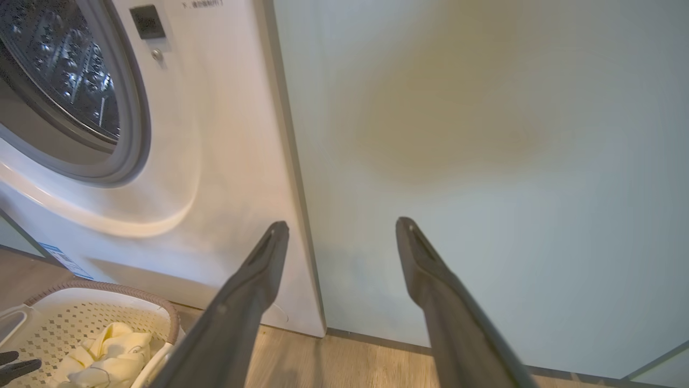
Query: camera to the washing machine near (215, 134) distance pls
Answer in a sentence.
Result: I'd say 213 mm.
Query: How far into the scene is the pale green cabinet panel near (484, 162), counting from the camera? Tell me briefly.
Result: 182 mm.
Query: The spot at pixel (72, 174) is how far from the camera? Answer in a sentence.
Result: That's 333 mm.
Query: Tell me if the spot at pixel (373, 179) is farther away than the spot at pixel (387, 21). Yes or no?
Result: yes
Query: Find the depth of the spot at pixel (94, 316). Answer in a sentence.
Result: The depth is 429 mm.
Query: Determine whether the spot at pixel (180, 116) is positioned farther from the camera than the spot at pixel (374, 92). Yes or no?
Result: yes
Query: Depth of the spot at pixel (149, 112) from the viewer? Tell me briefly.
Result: Around 238 mm.
